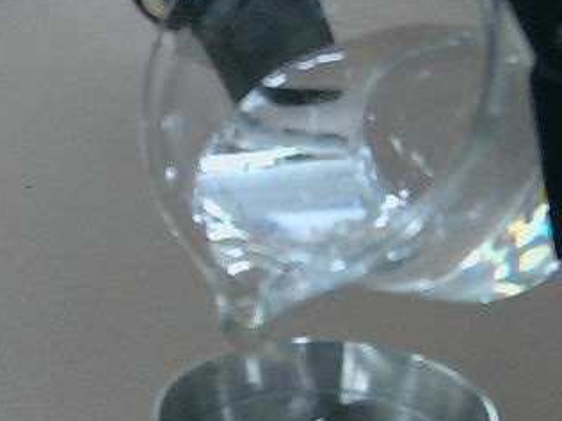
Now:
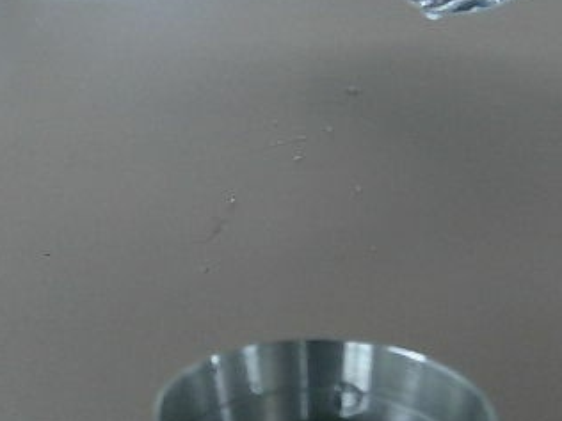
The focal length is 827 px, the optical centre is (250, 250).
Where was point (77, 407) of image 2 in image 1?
[61, 340]
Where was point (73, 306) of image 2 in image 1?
[56, 239]
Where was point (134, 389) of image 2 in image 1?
[120, 321]
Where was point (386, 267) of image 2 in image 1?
hidden
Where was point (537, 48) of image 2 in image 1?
out of view
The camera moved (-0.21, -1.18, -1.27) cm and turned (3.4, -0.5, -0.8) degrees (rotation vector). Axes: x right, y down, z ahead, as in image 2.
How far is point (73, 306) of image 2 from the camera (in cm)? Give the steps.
Match in image 1: (56, 239)
Lens distortion: small
Corrected for the turn = (56, 239) rotated by (-3.4, 0.5, 0.8) degrees = (63, 285)
Parallax in y = 285 - 306 = -21 px
Pixels from centre = 285 - 250 = 35 px
Depth = (focal length · move down - pixels from centre · move ahead) / parallax = (827 · (-1.18) - 35 · (-1.27)) / (-21) = (-975.86 - (-44.45)) / (-21) = -931.41 / (-21) = 44.4 cm
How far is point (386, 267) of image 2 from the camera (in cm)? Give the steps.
Match in image 1: hidden, so can't triangulate
Depth ≈ 45.0 cm
